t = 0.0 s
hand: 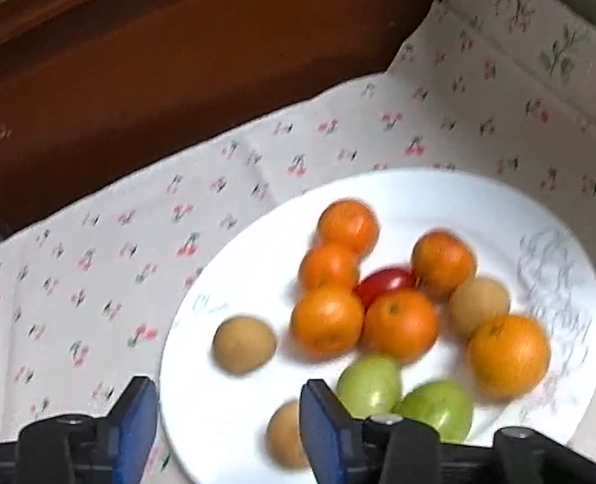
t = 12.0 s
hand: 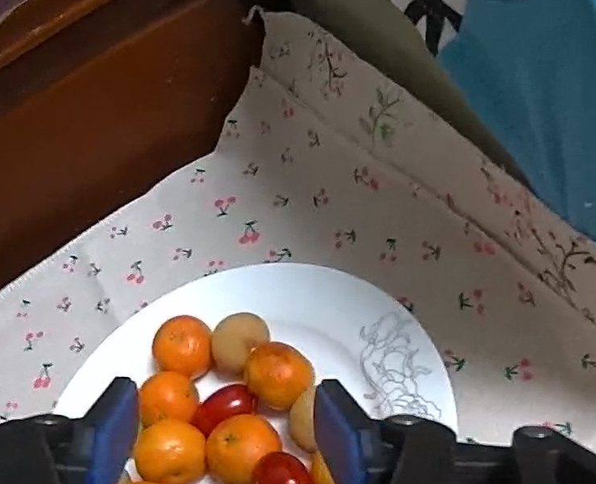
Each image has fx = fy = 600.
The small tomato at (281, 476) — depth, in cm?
21.5 cm
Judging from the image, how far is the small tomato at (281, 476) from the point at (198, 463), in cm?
4.6 cm
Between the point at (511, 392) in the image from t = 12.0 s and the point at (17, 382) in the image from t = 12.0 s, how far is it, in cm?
28.6 cm
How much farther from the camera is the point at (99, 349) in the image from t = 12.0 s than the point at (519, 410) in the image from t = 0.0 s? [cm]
9.9 cm
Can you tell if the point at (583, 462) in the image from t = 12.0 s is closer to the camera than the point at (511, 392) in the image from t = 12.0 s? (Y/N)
Y
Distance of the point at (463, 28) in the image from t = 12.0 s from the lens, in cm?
18.9 cm
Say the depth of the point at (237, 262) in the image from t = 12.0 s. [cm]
35.2 cm
